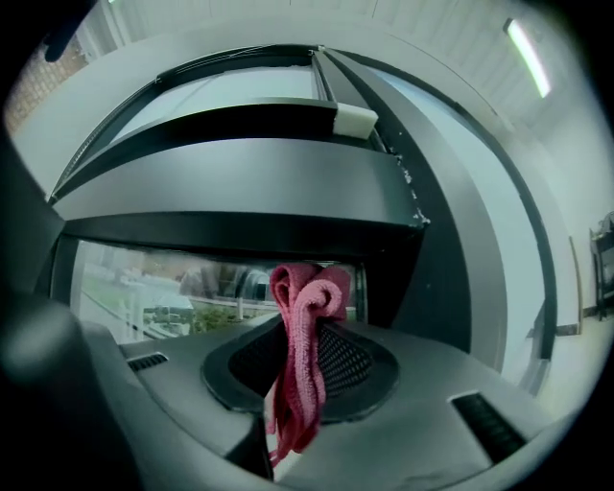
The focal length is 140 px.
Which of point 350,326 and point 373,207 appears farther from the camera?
point 350,326

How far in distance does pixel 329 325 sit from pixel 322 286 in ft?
0.085

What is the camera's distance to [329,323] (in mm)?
88

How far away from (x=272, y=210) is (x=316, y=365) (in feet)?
0.365

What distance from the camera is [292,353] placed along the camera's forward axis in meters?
0.088

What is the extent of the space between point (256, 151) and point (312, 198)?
0.121 feet

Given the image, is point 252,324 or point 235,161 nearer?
point 235,161

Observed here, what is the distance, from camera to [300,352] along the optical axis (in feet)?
0.283

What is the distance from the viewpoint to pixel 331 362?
76 millimetres

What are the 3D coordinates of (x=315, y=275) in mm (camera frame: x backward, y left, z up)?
(-102, -7, -23)

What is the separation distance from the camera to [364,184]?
5.8 centimetres

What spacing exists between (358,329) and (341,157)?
92 millimetres

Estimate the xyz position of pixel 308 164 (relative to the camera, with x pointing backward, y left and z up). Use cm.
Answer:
(-5.9, -0.1, 3.4)

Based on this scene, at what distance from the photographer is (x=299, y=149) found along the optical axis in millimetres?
61

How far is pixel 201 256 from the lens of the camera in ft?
0.410

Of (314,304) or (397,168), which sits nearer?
(397,168)

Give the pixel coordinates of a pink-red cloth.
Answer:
(299, 375)

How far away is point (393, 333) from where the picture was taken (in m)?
0.062
